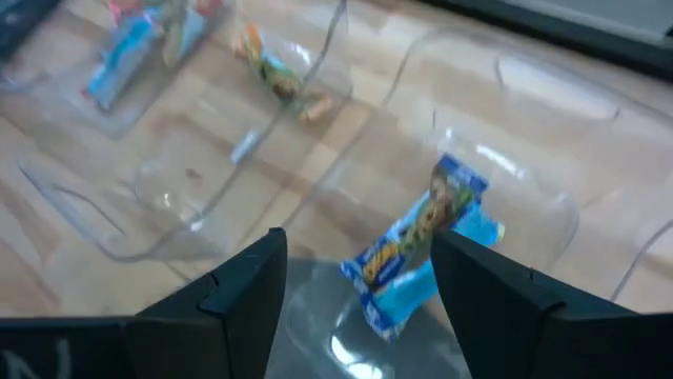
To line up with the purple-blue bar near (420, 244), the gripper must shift right.
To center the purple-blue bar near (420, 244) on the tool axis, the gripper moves 5.4cm to the right and 7.7cm down.
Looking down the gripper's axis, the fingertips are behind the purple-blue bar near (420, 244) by 13.5cm.
